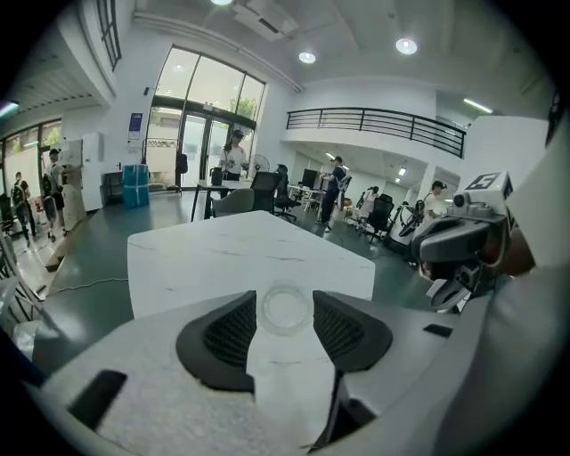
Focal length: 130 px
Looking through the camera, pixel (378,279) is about five feet away.
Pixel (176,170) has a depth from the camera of ten feet.
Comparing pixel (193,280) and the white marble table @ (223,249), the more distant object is the white marble table @ (223,249).
